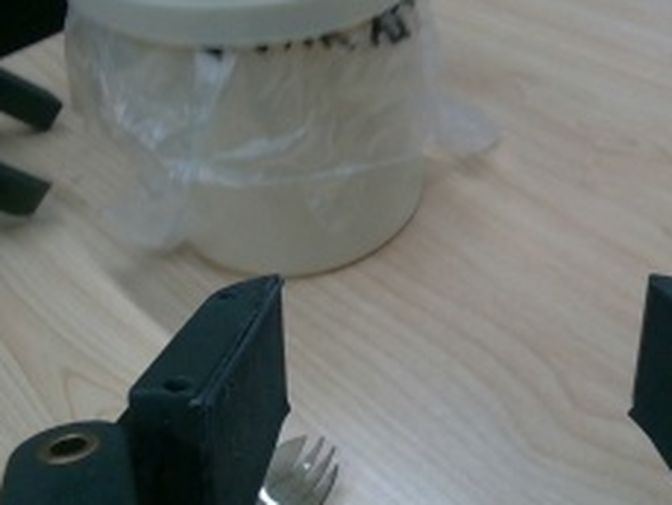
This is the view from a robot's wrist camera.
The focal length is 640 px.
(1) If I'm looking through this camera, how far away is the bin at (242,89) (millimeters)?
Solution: 227 millimeters
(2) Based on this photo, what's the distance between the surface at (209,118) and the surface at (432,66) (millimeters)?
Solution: 93 millimeters
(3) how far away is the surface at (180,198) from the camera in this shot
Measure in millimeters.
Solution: 275 millimeters
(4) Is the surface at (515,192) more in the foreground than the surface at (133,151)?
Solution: no
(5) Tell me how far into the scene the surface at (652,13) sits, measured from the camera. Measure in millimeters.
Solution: 430 millimeters
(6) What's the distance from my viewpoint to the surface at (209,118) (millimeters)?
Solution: 235 millimeters
